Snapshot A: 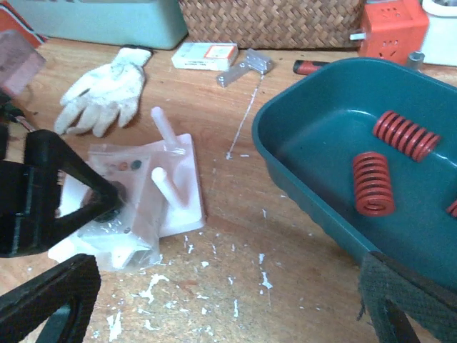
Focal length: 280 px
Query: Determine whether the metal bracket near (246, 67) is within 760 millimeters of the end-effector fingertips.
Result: yep
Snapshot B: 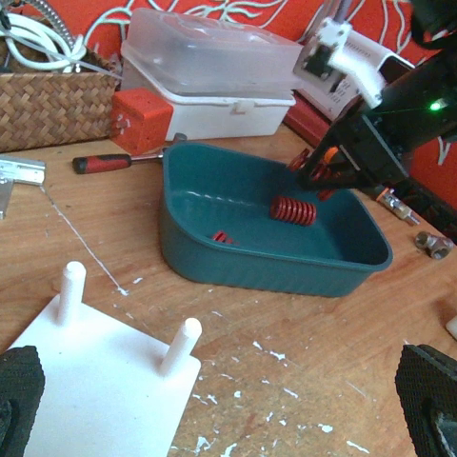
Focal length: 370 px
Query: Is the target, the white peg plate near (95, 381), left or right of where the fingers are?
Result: left
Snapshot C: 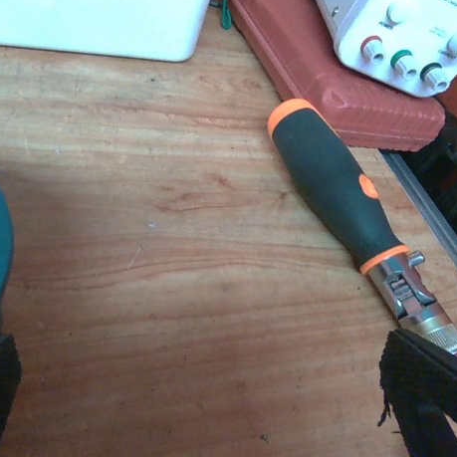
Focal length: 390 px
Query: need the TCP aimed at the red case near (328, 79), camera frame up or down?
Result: up
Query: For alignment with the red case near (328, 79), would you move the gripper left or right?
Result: right
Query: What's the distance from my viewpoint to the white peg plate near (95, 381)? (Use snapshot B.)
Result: 240 millimeters
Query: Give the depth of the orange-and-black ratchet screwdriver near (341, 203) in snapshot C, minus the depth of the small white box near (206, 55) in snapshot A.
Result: -208 millimeters
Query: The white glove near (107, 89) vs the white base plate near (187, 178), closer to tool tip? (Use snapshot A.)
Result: the white base plate
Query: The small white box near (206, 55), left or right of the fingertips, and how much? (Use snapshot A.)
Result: left 39 millimeters
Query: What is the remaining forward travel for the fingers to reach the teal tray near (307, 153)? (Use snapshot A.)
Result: 205 millimeters
